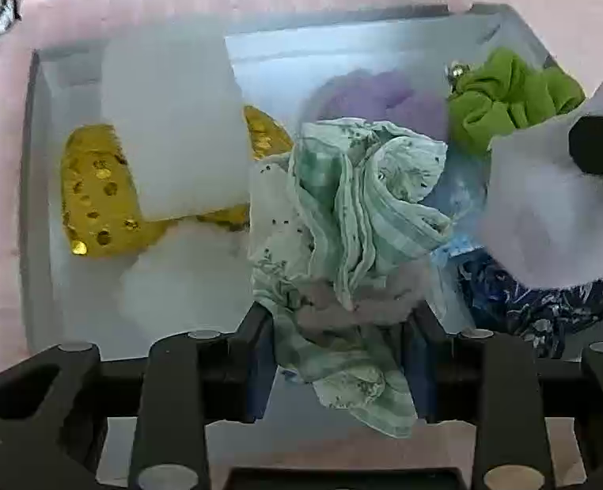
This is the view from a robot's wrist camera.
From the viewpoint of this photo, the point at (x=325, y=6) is 15 in away.
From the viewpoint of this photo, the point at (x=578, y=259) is 7 in away.
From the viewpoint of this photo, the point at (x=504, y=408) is 3 in away.
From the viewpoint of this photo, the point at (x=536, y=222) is 7 in away.
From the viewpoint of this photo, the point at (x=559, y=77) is 10 in away.
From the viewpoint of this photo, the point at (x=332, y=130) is 5 in away.
